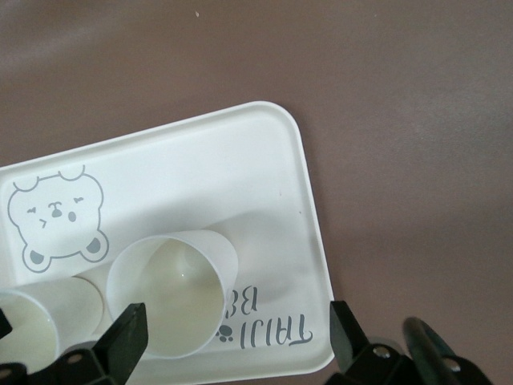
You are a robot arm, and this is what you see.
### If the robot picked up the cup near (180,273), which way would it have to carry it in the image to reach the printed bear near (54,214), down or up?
up

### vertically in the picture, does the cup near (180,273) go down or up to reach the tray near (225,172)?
up

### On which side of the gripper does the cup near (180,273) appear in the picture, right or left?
left

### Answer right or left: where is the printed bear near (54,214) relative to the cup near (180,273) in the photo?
left

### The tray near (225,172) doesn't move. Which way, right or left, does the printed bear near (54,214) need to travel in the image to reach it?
right

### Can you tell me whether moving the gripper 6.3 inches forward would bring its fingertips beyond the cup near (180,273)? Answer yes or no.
yes

